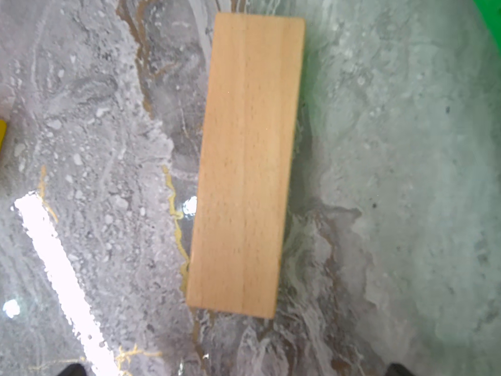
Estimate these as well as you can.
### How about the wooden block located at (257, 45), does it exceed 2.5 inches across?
no

